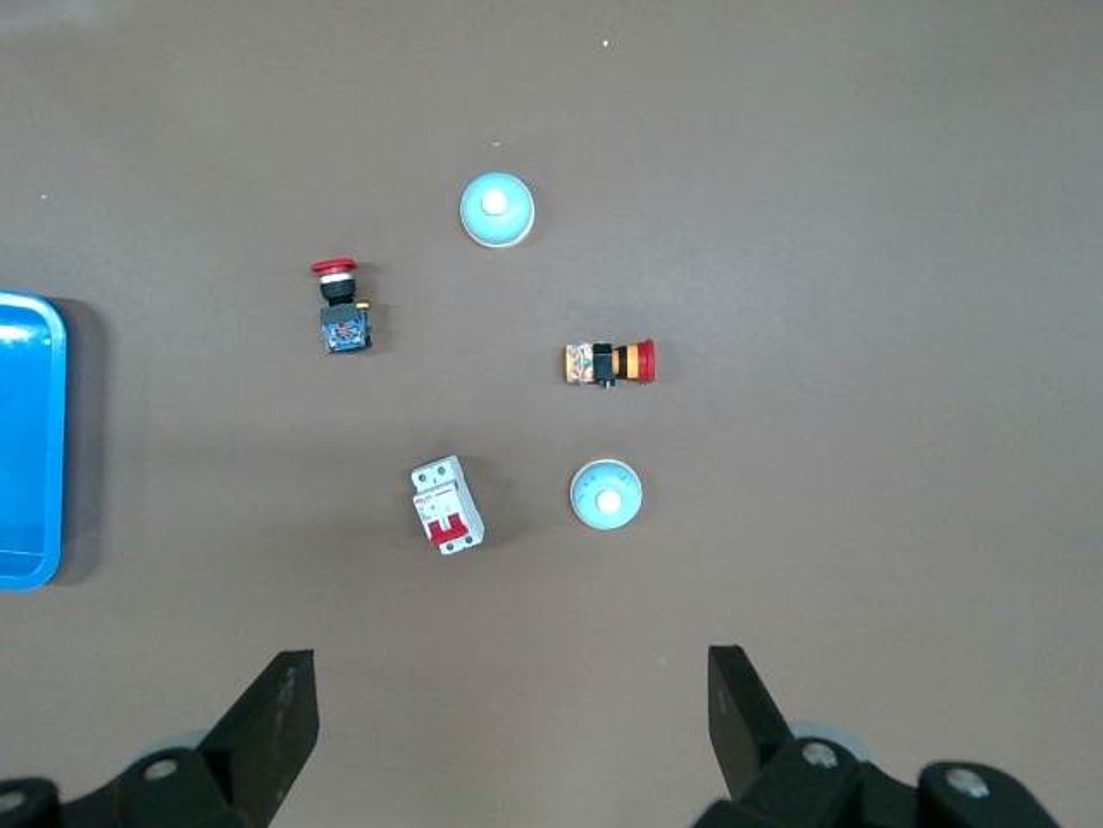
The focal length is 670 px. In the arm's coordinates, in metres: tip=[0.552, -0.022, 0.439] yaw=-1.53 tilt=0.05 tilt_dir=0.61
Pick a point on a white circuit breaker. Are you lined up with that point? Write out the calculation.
White circuit breaker: pixel (450, 518)
Spot straight below the gripper: (552, 446)
Gap right in the image ≈ -0.083 m
Gap up in the image ≈ -0.050 m
Image right, in the arm's axes = (cos(yaw), sin(yaw)) = (cos(-1.53), sin(-1.53)) = (0.041, -0.999)
Image up, in the arm's axes = (-sin(yaw), cos(yaw)) = (0.999, 0.041)
Move = gap right * image right + gap up * image up = -0.083 * (0.041, -0.999) + (-0.050) * (0.999, 0.041) = (-0.053, 0.081) m
New position = tip + move = (0.552, -0.022) + (-0.053, 0.081) = (0.499, 0.059) m
Length of the move = sqrt((-0.053)^2 + 0.081^2) = 0.097 m
Lined up (within 0.02 m)? 0.097 >= 0.02, so no
